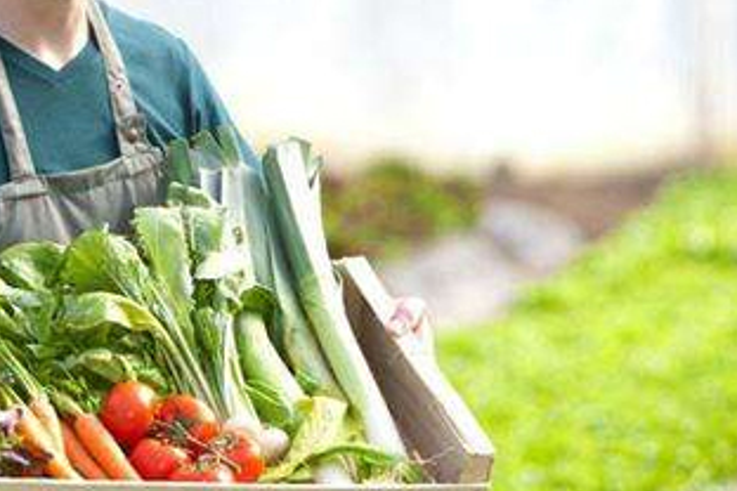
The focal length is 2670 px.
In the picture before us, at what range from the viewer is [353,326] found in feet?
14.7

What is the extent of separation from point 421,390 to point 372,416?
0.10m

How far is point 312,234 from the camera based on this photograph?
4376mm

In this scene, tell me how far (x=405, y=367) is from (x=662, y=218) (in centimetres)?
864

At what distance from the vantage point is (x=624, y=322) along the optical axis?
10.7 m

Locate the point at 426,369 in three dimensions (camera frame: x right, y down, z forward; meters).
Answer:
(0.09, 0.19, 4.20)

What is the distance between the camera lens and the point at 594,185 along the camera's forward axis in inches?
559

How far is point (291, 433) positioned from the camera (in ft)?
13.3

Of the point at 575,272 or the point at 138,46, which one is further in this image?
the point at 575,272

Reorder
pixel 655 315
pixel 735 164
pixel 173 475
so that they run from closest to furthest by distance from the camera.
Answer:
pixel 173 475
pixel 655 315
pixel 735 164

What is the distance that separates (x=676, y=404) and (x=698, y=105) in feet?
16.7

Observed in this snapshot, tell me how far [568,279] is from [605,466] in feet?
9.89

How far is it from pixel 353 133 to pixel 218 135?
33.1 ft

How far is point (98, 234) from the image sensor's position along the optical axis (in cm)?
403

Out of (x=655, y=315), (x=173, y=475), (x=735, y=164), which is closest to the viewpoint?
(x=173, y=475)

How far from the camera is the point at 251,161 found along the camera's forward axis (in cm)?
444

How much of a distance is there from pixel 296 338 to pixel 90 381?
391 mm

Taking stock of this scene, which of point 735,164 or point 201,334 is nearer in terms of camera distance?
point 201,334

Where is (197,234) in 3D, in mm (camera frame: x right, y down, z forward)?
(-268, -17, 4185)

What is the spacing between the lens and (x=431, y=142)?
14431 millimetres

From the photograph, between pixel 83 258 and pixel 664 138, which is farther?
pixel 664 138

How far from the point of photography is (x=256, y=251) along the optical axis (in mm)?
4342

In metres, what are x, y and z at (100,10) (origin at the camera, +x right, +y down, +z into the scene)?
(-0.44, -0.38, 4.36)
